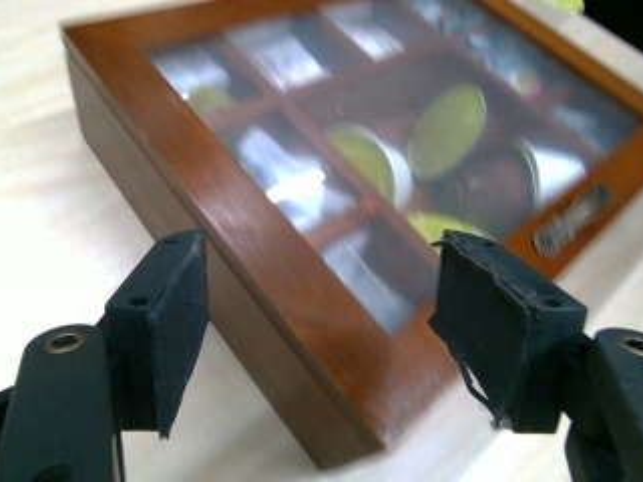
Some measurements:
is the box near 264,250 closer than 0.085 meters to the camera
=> no
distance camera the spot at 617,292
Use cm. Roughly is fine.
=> 26 centimeters
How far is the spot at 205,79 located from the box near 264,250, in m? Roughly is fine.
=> 0.09 meters
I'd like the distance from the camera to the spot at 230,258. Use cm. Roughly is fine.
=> 14 centimeters
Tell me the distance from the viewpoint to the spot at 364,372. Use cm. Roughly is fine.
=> 12 centimeters
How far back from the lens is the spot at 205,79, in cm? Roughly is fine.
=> 19 centimeters
